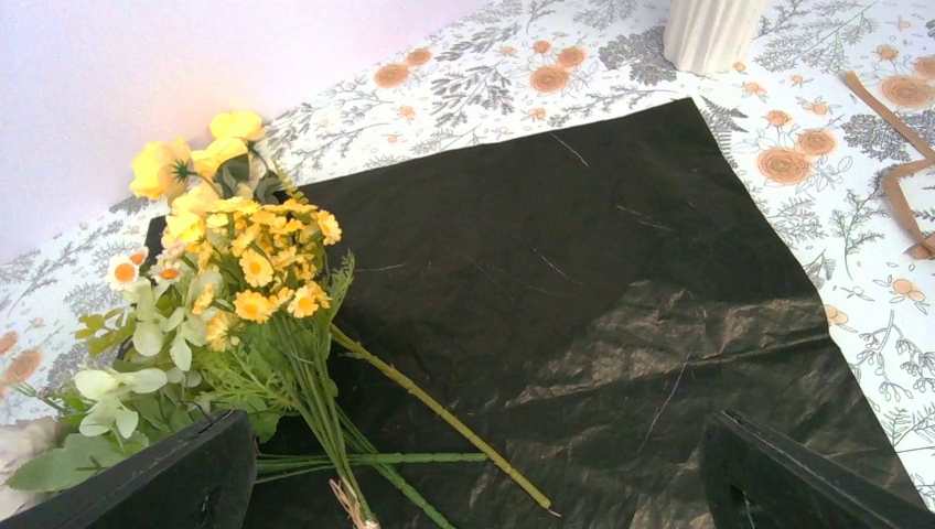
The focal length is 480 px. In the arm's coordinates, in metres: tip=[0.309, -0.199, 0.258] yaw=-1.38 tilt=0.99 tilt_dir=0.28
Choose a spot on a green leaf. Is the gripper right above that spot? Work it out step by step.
Green leaf: at (70, 463)
Going straight down, the gripper lands at: (531, 516)
Offset right in the picture ≈ -0.238 m
Offset up in the picture ≈ 0.021 m
Picture right, in the arm's axes = (cos(yaw), sin(yaw)) = (cos(-1.38), sin(-1.38)) = (0.190, -0.982)
Picture up, in the arm's axes = (-sin(yaw), cos(yaw)) = (0.982, 0.190)
Move = offset right × picture right + offset up × picture up = -0.238 × (0.190, -0.982) + 0.021 × (0.982, 0.190) = (-0.025, 0.238) m
Target = tip + move = (0.309, -0.199) + (-0.025, 0.238) = (0.284, 0.039) m
Distance to move = √((-0.025)² + 0.238²) = 0.239 m
Lined up (within 0.02 m)? 0.239 ≥ 0.02, so no
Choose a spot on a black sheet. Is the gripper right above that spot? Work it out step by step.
Black sheet: at (582, 291)
Going straight down, the gripper lands at: (531, 516)
Offset right in the picture ≈ 0.051 m
Offset up in the picture ≈ 0.157 m
Picture right, in the arm's axes = (cos(yaw), sin(yaw)) = (cos(-1.38), sin(-1.38)) = (0.190, -0.982)
Picture up, in the arm's axes = (-sin(yaw), cos(yaw)) = (0.982, 0.190)
Move = offset right × picture right + offset up × picture up = 0.051 × (0.190, -0.982) + 0.157 × (0.982, 0.190) = (0.164, -0.020) m
Target = tip + move = (0.309, -0.199) + (0.164, -0.020) = (0.473, -0.219) m
Distance to move = √(0.164² + (-0.020)²) = 0.165 m
Lined up (within 0.02 m)? 0.165 ≥ 0.02, so no
